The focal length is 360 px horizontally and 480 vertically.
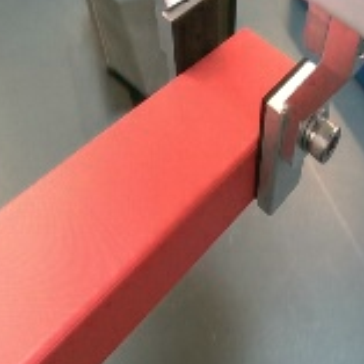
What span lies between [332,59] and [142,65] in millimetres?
237

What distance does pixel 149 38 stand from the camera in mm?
347

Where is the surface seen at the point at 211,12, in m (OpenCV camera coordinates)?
(0.012, -0.051, 0.147)

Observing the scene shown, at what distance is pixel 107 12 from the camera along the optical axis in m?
0.340

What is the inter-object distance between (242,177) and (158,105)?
3.7 cm

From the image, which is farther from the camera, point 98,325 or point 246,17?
point 246,17

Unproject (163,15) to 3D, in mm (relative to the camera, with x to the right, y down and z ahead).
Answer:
(-7, -48, 143)

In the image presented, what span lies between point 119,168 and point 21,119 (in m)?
0.222

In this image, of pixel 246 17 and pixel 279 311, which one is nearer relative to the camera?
pixel 279 311

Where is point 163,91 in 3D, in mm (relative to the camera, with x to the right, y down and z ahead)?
(-7, -26, 141)

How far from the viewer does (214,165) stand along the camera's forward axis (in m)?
0.121

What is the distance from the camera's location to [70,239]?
108mm

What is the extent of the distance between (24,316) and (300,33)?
1.074 feet

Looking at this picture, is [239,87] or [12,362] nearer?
[12,362]

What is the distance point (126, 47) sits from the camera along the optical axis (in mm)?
329

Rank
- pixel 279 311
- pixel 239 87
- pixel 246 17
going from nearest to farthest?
pixel 239 87
pixel 279 311
pixel 246 17

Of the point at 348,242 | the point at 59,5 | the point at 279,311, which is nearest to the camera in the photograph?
the point at 279,311

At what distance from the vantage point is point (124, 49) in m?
0.321

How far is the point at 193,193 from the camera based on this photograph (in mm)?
116

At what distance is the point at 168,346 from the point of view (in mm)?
205

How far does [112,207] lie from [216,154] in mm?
37

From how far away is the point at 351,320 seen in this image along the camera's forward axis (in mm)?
203

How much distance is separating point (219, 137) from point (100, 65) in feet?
0.789
